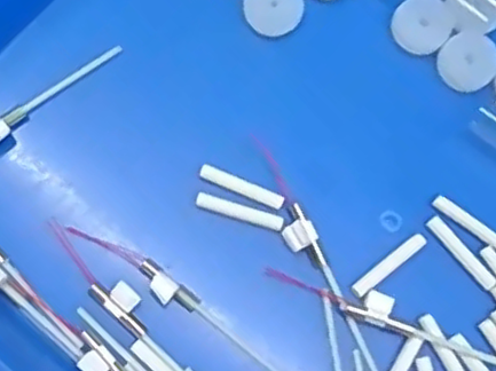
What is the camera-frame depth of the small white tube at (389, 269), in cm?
25.5
